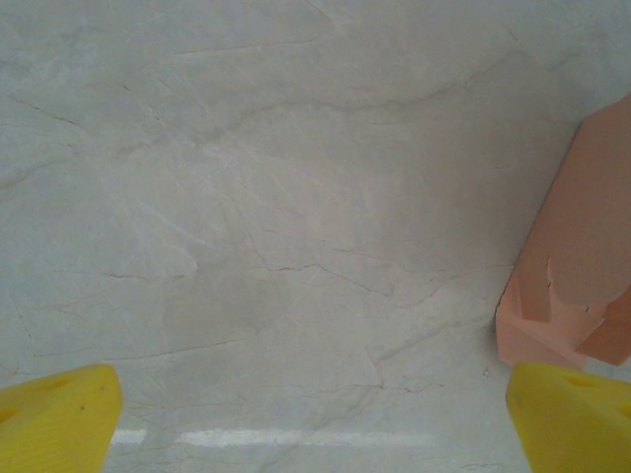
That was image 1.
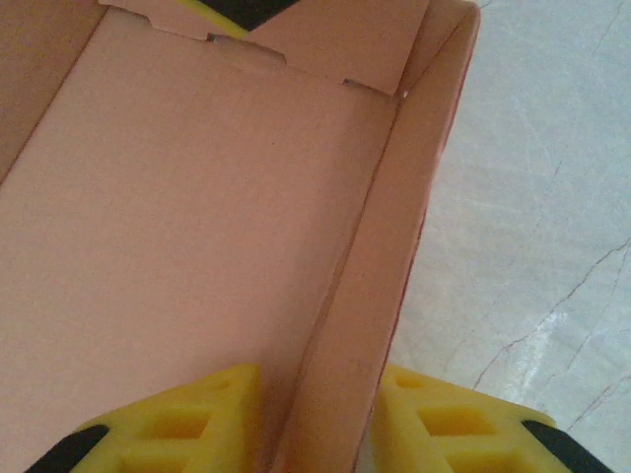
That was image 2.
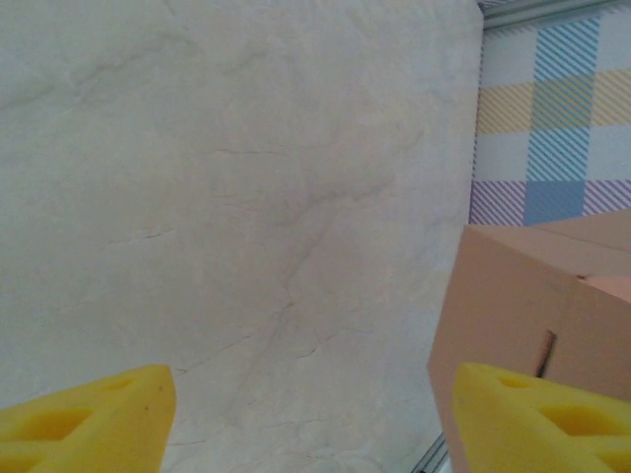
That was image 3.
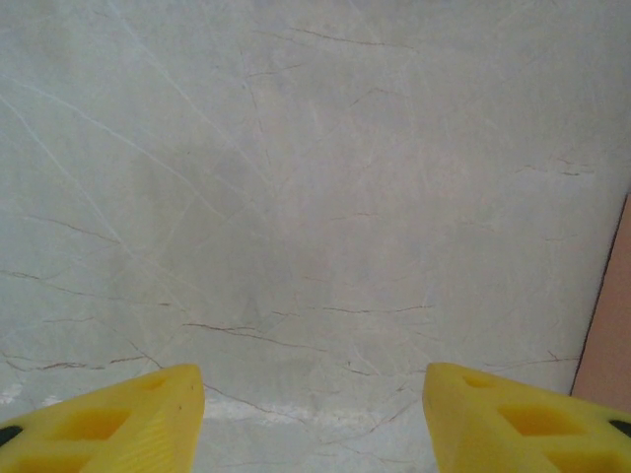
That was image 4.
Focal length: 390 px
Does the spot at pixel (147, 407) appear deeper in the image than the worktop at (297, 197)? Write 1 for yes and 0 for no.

0

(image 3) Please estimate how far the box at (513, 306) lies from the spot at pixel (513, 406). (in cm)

9.3

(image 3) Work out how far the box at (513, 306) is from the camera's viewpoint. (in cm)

15.0

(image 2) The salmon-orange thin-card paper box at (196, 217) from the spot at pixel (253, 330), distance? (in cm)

3.5

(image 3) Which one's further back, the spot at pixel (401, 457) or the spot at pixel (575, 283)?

spot at pixel (401, 457)

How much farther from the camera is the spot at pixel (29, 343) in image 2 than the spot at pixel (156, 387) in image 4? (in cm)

2.3

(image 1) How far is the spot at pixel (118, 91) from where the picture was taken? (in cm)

25.2

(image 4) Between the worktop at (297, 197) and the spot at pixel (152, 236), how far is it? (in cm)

4.6

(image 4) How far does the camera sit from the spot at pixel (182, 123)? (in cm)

11.3

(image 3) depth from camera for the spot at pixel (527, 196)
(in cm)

67.2

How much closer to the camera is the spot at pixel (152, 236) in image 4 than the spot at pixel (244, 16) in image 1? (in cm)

15.8

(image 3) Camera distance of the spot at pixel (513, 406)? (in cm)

6.8

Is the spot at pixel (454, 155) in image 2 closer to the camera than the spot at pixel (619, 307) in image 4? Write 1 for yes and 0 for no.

1

